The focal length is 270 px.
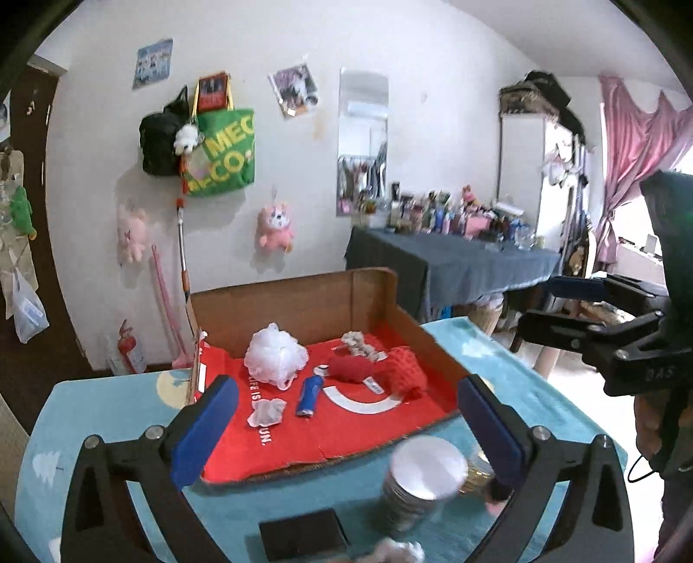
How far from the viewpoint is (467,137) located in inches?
57.05

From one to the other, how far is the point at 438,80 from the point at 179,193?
1678mm

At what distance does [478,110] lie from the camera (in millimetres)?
1379

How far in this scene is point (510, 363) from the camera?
445mm

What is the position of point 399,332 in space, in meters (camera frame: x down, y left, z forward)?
(0.059, -0.096, 0.483)

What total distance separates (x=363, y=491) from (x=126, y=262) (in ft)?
4.819

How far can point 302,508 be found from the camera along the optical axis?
220mm

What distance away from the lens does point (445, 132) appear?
1.387m

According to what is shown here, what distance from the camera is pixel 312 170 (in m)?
1.236

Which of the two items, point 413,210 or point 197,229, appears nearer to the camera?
point 197,229

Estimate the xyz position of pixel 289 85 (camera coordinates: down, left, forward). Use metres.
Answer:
(-1.079, 0.287, 0.983)

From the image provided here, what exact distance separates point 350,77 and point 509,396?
1.552 meters

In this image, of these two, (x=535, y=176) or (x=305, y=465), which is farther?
(x=535, y=176)

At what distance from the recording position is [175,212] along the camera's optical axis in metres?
1.045

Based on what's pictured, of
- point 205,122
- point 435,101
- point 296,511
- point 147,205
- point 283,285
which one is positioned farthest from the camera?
point 435,101

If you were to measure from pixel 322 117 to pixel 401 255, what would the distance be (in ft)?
2.747

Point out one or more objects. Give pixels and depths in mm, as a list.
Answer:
- silver tin (422, 481): 148 mm
- white crumpled scrap (269, 412): 321 mm
- cream scrunchie (357, 342): 460 mm
- blue roll (310, 394): 356 mm
- white bath pouf (275, 357): 372 mm
- dark-clothed table (455, 260): 947 mm

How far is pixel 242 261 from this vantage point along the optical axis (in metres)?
1.298
